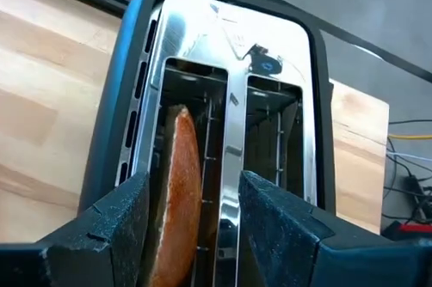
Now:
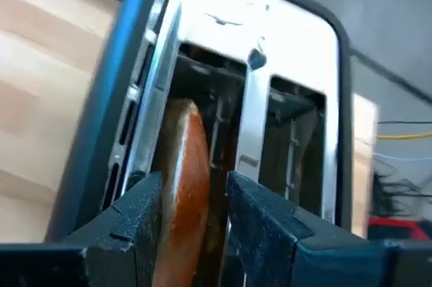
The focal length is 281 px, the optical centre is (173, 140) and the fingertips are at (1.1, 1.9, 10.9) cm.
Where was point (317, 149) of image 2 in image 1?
[299, 137]
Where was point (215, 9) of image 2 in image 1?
[198, 26]
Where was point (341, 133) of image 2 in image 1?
[319, 121]
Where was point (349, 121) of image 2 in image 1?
[325, 109]
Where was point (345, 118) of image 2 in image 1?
[321, 106]
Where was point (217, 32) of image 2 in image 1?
[200, 45]
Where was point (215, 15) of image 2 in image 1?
[198, 31]
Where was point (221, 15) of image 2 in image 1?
[203, 30]
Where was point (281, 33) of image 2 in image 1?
[258, 39]
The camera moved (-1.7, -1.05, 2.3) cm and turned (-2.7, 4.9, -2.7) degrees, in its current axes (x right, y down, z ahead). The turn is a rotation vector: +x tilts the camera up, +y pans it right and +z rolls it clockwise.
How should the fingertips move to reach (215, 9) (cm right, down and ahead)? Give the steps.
In image 1: (198, 26)
Lens distortion: small
Corrected for the turn = (198, 26) rotated by (2.7, -4.9, 2.7) degrees = (180, 12)
Shift in x = 180 - 215 = -35 px
Pixels from centre = 180 - 173 = 7 px
Depth = (focal length * move right - pixels from centre * move ahead) / shift = (281 * (-1.7) - 7 * 2.3) / (-35) = (-477.7 - 16.1) / (-35) = -493.8 / (-35) = 14.1 cm
Right of the camera: about 2.2 cm
Down from the camera: about -6.7 cm
From the fingertips = (right, down, depth) - fingertips = (2.2, -6.7, 14.1) - (1.1, 1.9, 10.9) = (1.1, -8.6, 3.2) cm
Between the fingers? no
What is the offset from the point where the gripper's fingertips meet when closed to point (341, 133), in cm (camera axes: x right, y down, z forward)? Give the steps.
In image 1: (319, 121)
Lens distortion: small
Corrected for the turn = (319, 121) rotated by (2.7, -4.9, 2.7) degrees = (291, 115)
Shift in x = 291 - 341 = -50 px
Pixels from centre = 291 - 173 = 118 px
Depth = (focal length * move right - pixels from centre * move ahead) / shift = (281 * (-1.7) - 118 * 2.3) / (-50) = (-477.7 - 271.4) / (-50) = -749.1 / (-50) = 15.0 cm
Right of the camera = (x - centre x) * depth / focal length = (341 - 173) * 15.0 / 281 = 9.0 cm
Down from the camera = (y - centre y) * depth / focal length = (133 - 140) * 15.0 / 281 = -0.4 cm
From the fingertips = (right, down, depth) - fingertips = (9.0, -0.4, 15.0) - (1.1, 1.9, 10.9) = (7.9, -2.3, 4.1) cm
Between the fingers? no
